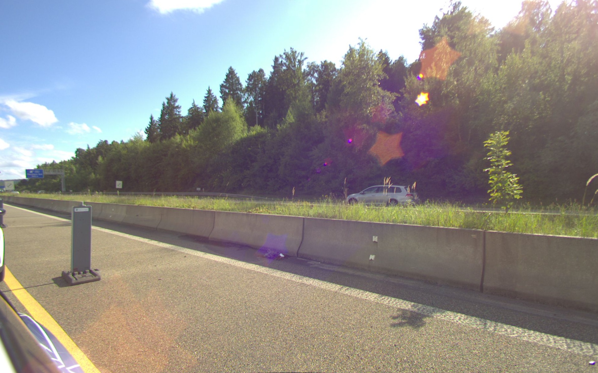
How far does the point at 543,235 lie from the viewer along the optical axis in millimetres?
4084

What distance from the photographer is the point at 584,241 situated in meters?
3.81

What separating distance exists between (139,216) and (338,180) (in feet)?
71.0

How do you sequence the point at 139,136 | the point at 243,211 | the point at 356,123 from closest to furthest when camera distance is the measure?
the point at 243,211 → the point at 356,123 → the point at 139,136

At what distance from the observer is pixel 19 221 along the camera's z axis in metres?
16.2

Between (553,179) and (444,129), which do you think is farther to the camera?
(444,129)

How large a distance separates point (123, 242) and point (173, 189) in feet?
164

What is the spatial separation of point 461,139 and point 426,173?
3786mm

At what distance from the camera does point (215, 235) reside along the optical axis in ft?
29.3

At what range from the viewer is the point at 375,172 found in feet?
92.7

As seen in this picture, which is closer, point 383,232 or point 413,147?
point 383,232

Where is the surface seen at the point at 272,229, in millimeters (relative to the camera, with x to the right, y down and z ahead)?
(-511, 1035, 7462)

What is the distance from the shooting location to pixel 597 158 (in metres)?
17.4

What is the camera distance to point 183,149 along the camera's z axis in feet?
173

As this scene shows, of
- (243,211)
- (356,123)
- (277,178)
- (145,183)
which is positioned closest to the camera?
(243,211)

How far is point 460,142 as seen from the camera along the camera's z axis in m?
23.6

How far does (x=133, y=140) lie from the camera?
67355 millimetres

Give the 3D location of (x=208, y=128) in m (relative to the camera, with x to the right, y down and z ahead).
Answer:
(-12.54, -8.04, 45.34)

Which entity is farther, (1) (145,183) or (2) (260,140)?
(1) (145,183)

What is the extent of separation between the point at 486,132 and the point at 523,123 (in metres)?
2.45

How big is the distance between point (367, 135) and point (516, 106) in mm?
11762

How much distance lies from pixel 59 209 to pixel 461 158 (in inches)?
1229

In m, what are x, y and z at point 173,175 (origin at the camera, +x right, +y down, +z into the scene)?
(-21.29, -1.68, 54.87)
